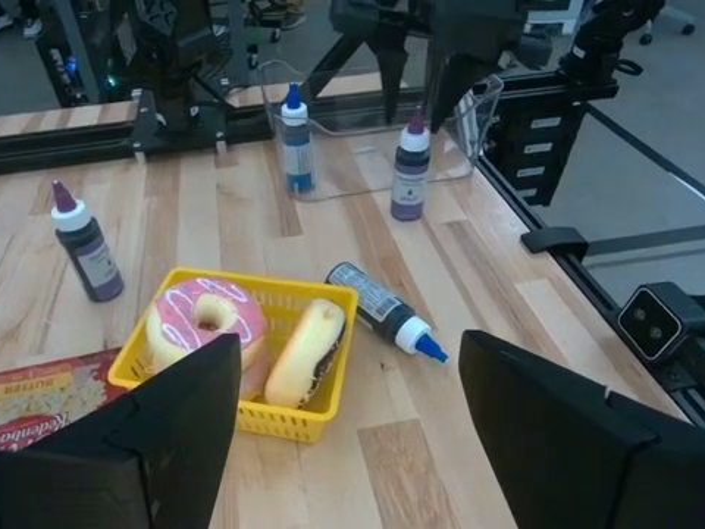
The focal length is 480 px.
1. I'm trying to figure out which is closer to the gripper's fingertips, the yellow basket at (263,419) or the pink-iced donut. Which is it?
yellow basket
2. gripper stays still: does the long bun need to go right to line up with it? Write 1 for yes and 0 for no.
1
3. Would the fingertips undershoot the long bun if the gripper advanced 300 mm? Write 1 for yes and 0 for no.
0
